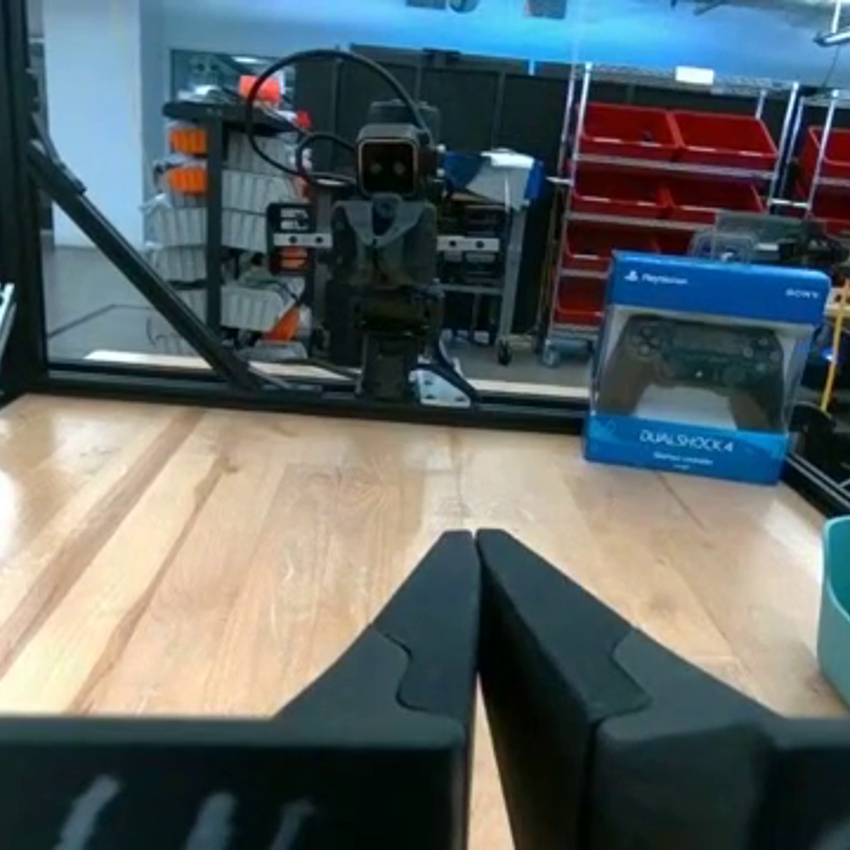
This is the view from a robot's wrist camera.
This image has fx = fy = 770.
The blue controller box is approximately 165 mm in width.
